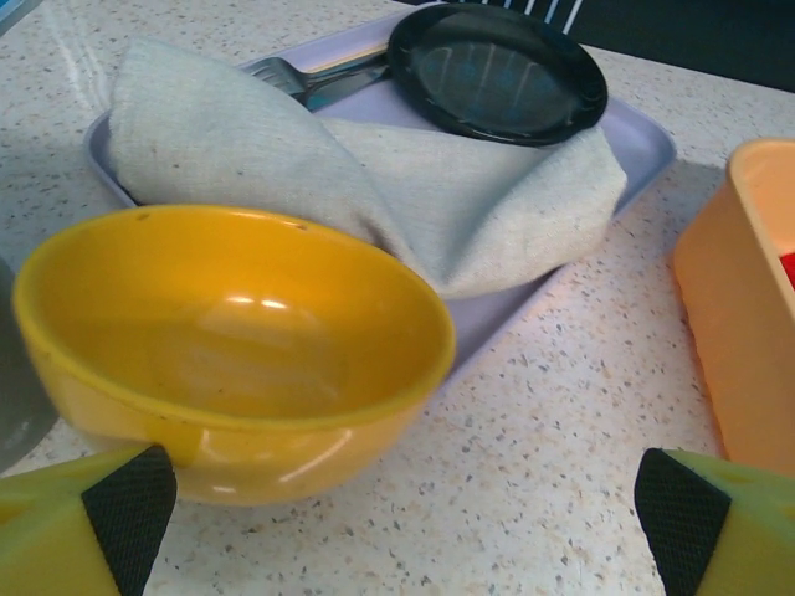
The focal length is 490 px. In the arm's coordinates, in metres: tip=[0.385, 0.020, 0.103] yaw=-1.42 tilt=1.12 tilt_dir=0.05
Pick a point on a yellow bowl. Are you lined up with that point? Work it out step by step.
Yellow bowl: pixel (237, 337)
Spot straight below the gripper: (353, 551)
Gap right in the picture ≈ -0.047 m
Gap up in the picture ≈ 0.056 m
Picture right, in the arm's axes = (cos(yaw), sin(yaw)) = (cos(-1.42), sin(-1.42)) = (0.150, -0.989)
Picture up, in the arm's axes = (-sin(yaw), cos(yaw)) = (0.989, 0.150)
Move = gap right × picture right + gap up × picture up = -0.047 × (0.150, -0.989) + 0.056 × (0.989, 0.150) = (0.048, 0.055) m
Target = tip + move = (0.385, 0.020) + (0.048, 0.055) = (0.433, 0.075) m
Length of the move = √(0.048² + 0.055²) = 0.073 m
Lined up (within 0.02 m)? 0.073 ≥ 0.02, so no
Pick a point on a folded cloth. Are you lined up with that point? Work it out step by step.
Folded cloth: pixel (250, 138)
Spot straight below the gripper: (353, 551)
Gap right in the picture ≈ -0.061 m
Gap up in the picture ≈ 0.152 m
Picture right, in the arm's axes = (cos(yaw), sin(yaw)) = (cos(-1.42), sin(-1.42)) = (0.150, -0.989)
Picture up, in the arm's axes = (-sin(yaw), cos(yaw)) = (0.989, 0.150)
Move = gap right × picture right + gap up × picture up = -0.061 × (0.150, -0.989) + 0.152 × (0.989, 0.150) = (0.141, 0.083) m
Target = tip + move = (0.385, 0.020) + (0.141, 0.083) = (0.526, 0.103) m
Length of the move = √(0.141² + 0.083²) = 0.164 m
Lined up (within 0.02 m)? 0.164 ≥ 0.02, so no
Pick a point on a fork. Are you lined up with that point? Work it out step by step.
Fork: pixel (304, 77)
Spot straight below the gripper: (353, 551)
Gap right in the picture ≈ -0.050 m
Gap up in the picture ≈ 0.256 m
Picture right, in the arm's axes = (cos(yaw), sin(yaw)) = (cos(-1.42), sin(-1.42)) = (0.150, -0.989)
Picture up, in the arm's axes = (-sin(yaw), cos(yaw)) = (0.989, 0.150)
Move = gap right × picture right + gap up × picture up = -0.050 × (0.150, -0.989) + 0.256 × (0.989, 0.150) = (0.246, 0.088) m
Target = tip + move = (0.385, 0.020) + (0.246, 0.088) = (0.631, 0.108) m
Length of the move = √(0.246² + 0.088²) = 0.261 m
Lined up (within 0.02 m)? 0.261 ≥ 0.02, so no
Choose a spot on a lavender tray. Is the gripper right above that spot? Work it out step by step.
Lavender tray: pixel (646, 142)
Spot straight below the gripper: (353, 551)
Gap right in the picture ≈ 0.186 m
Gap up in the picture ≈ 0.262 m
Picture right, in the arm's axes = (cos(yaw), sin(yaw)) = (cos(-1.42), sin(-1.42)) = (0.150, -0.989)
Picture up, in the arm's axes = (-sin(yaw), cos(yaw)) = (0.989, 0.150)
Move = gap right × picture right + gap up × picture up = 0.186 × (0.150, -0.989) + 0.262 × (0.989, 0.150) = (0.287, -0.145) m
Target = tip + move = (0.385, 0.020) + (0.287, -0.145) = (0.672, -0.125) m
Length of the move = √(0.287² + (-0.145)²) = 0.322 m
Lined up (within 0.02 m)? 0.322 ≥ 0.02, so no
